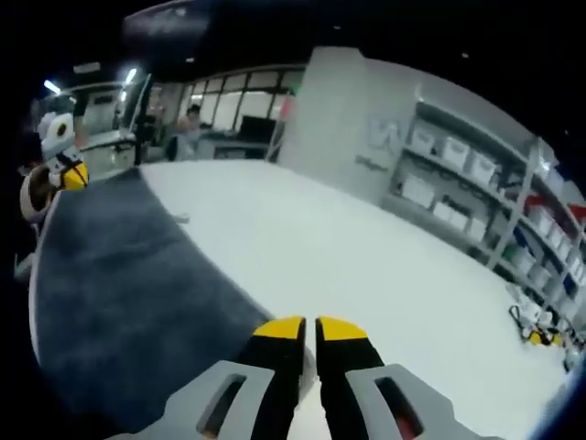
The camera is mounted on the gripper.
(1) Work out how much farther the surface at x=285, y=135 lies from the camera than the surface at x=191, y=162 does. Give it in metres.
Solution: Approx. 2.04 m
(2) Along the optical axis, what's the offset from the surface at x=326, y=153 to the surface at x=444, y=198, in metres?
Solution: Approx. -0.61 m
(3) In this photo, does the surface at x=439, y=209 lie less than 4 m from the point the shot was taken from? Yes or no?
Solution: Yes
